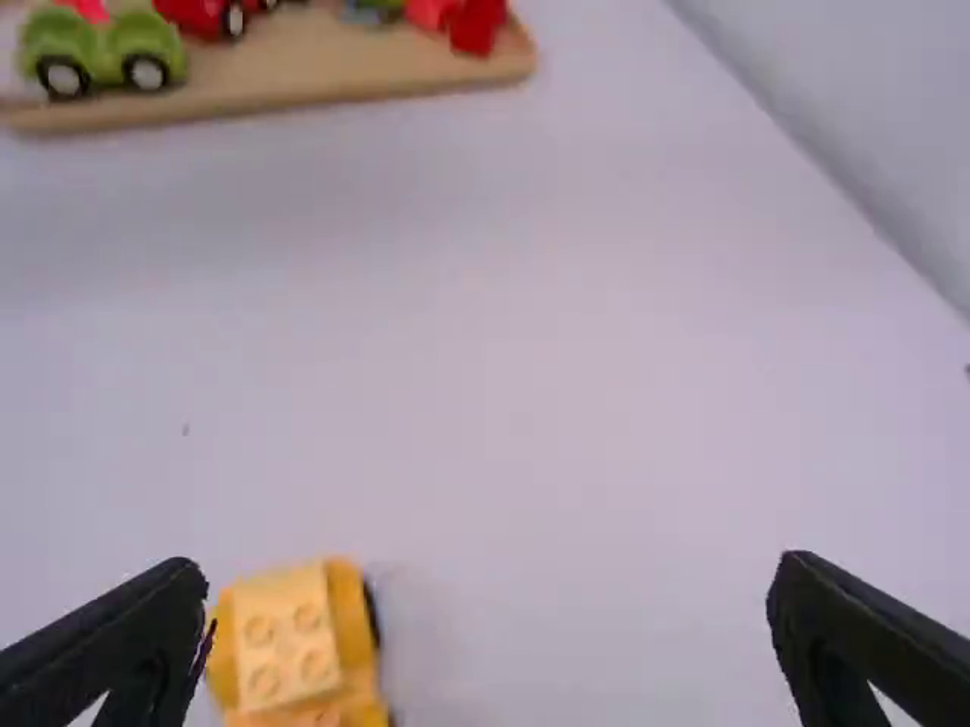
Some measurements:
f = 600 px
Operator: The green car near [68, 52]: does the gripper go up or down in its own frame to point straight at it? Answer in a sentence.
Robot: In the end effector's frame, pointing straight at the green car near [68, 52] requires the gripper to move up.
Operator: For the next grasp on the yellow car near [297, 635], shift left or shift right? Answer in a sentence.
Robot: In the photo, the yellow car near [297, 635] is found to the left of the gripper.
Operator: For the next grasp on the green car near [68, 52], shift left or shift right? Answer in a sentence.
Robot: In the photo, the green car near [68, 52] is found to the left of the gripper.
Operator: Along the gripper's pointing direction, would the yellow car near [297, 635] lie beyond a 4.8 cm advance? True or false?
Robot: True.
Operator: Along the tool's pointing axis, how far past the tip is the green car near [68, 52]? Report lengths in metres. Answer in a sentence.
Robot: The along-axis distance from the fingertips to the green car near [68, 52] works out to 0.348 m.
